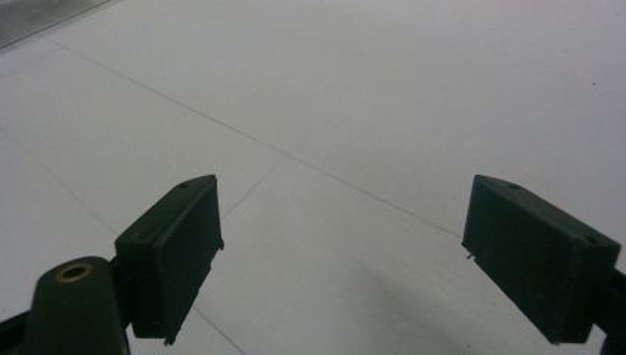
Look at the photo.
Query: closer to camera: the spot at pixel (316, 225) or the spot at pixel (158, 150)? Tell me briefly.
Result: The spot at pixel (316, 225) is closer.
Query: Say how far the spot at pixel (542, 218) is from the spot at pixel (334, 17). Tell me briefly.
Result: Straight line: 287 mm.
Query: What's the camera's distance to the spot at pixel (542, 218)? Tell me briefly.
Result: I'd estimate 68 mm.
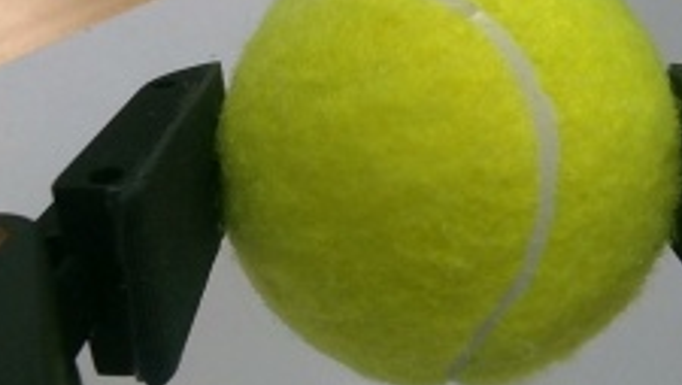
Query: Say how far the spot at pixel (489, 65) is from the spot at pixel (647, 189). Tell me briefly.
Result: Straight line: 29 mm.
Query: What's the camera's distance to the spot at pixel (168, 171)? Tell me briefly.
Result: I'd estimate 86 mm.
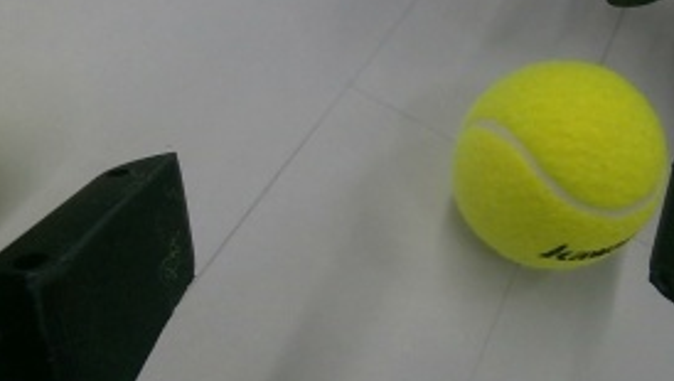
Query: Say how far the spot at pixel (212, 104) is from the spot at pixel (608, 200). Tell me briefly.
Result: Straight line: 145 mm.
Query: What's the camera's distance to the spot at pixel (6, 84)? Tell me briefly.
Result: I'd estimate 204 mm.
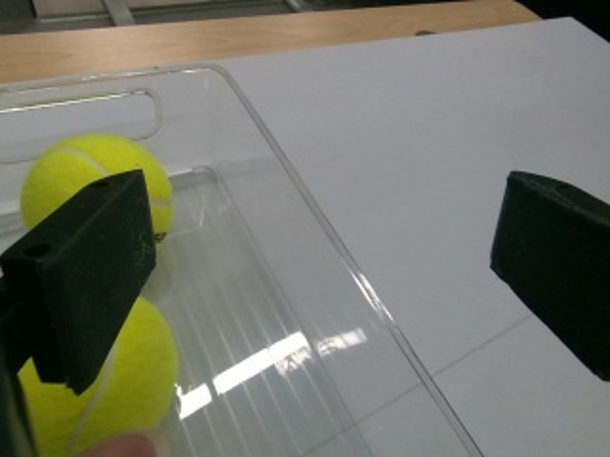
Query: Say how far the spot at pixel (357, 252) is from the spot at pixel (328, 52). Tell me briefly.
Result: Straight line: 235 mm.
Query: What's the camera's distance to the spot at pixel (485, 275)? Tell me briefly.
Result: I'd estimate 271 mm.
